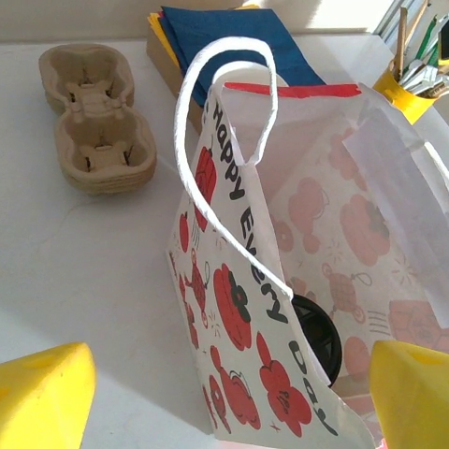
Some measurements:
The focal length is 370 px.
**Question:** side-to-side offset of the takeout coffee at (316, 335) from fingertips
**Answer:** right 7.2cm

**Question:** How far forward is the takeout coffee at (316, 335), measured from the fingertips along where the gripper points?
**Answer:** 16.2cm

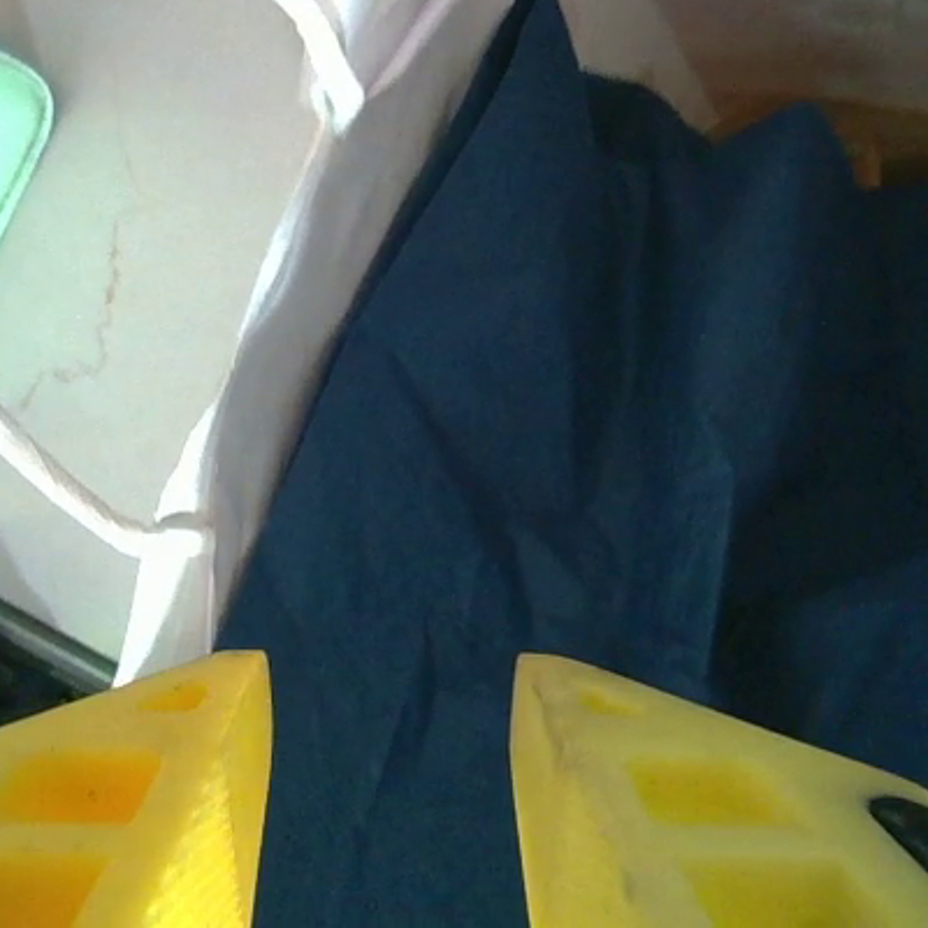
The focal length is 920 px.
**Question:** side-to-side offset of the dark blue napkin at (662, 418) from fingertips
**Answer:** right 6.4cm

**Question:** How far forward is the dark blue napkin at (662, 418), measured from the fingertips along where the gripper points?
**Answer:** 11.6cm

